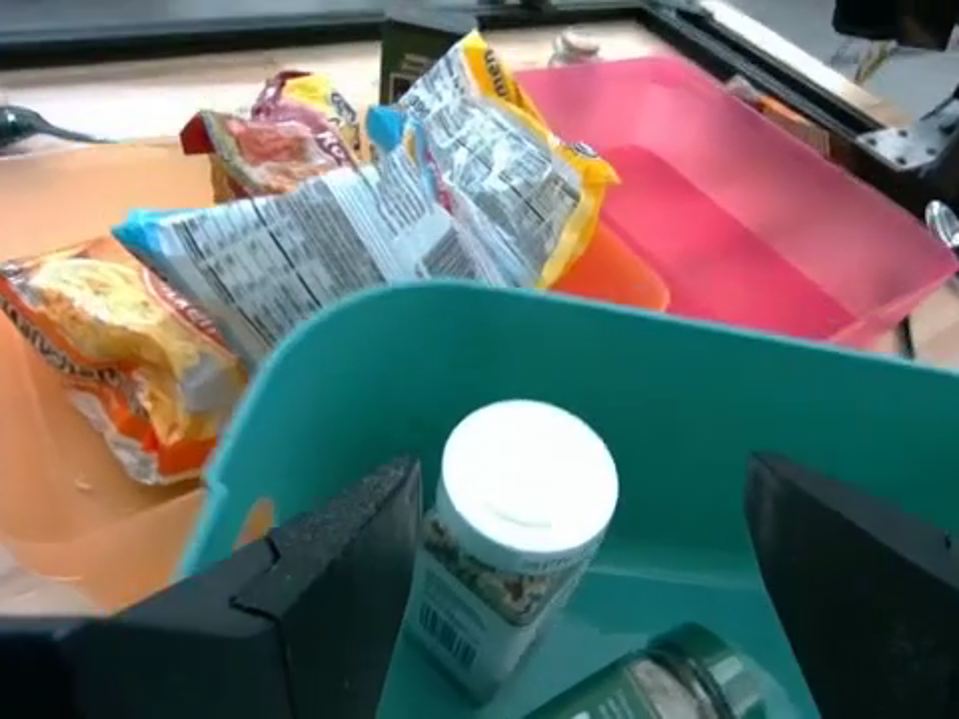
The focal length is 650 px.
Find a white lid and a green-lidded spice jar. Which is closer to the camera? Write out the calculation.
White lid: pixel (526, 506), depth ≈ 15.5 cm
Green-lidded spice jar: pixel (682, 680), depth ≈ 18.9 cm
Compare the depths: 15.5 < 18.9
Closer to the camera: white lid
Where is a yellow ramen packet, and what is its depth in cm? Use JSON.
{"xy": [112, 328], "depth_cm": 23.0}
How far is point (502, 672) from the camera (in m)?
0.20
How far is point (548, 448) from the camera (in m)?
0.17
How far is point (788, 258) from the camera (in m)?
0.45
